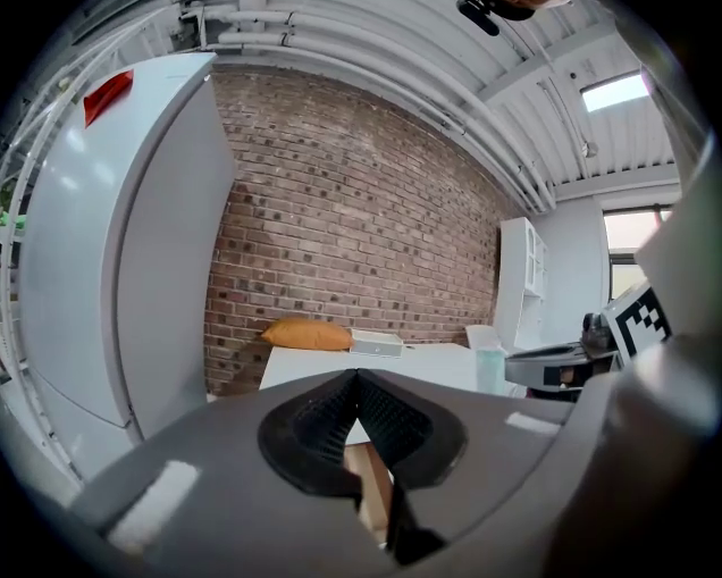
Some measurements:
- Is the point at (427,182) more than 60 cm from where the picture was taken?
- Yes
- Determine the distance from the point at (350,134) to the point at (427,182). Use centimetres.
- 63.2 cm
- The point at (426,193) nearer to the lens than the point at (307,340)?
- No
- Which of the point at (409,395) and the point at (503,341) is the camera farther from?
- The point at (503,341)
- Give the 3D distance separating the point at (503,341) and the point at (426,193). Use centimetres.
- 144.1 cm
